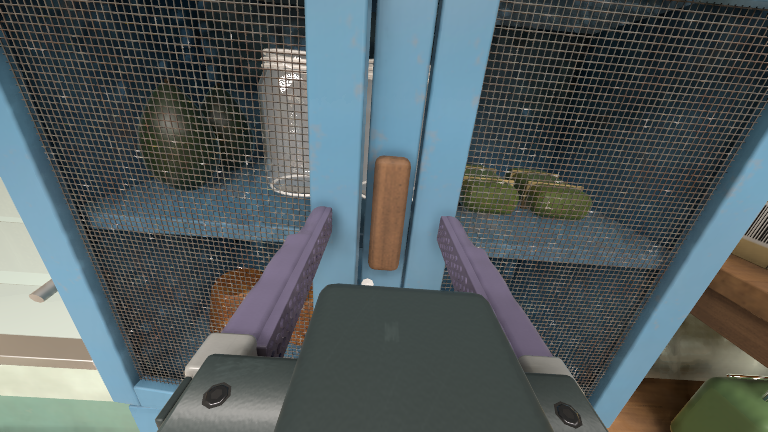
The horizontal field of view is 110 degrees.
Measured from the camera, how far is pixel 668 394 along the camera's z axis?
1.767 ft

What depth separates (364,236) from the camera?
0.644 feet

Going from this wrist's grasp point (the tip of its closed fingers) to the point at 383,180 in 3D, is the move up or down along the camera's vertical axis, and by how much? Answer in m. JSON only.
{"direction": "up", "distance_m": 0.026}

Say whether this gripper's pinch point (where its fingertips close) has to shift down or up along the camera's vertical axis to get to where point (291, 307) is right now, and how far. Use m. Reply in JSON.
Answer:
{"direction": "down", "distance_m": 0.026}

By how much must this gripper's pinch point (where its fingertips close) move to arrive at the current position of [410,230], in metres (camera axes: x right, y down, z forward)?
(0.018, 0.006, 0.029)

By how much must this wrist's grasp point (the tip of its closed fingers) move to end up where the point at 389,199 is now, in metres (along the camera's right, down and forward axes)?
(0.002, -0.015, -0.001)

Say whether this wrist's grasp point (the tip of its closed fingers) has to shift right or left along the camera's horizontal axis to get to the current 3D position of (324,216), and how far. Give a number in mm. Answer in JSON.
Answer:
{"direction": "left", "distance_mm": 34}

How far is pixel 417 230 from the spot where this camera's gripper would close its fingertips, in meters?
0.04

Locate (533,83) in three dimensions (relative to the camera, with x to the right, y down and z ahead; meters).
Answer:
(0.200, -0.177, 0.362)

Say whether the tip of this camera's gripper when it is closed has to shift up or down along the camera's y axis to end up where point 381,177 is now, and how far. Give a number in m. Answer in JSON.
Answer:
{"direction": "up", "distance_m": 0.028}

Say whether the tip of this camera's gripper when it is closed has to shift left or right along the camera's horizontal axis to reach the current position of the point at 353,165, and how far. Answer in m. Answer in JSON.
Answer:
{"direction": "left", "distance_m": 0.018}

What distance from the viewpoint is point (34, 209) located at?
7.34 inches

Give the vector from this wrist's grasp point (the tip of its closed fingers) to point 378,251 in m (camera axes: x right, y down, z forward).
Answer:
(-0.005, 0.019, 0.014)

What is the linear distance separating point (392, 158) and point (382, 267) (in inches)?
2.96

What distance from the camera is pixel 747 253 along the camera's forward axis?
301 mm

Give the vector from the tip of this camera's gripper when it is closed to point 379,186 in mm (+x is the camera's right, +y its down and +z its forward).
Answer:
(-4, -23, -4)

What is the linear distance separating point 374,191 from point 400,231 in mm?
32

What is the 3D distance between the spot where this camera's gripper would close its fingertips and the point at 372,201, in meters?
0.02

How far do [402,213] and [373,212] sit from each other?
18mm

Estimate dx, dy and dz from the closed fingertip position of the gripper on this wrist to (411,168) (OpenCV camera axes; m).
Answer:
(0.017, -0.036, 0.007)
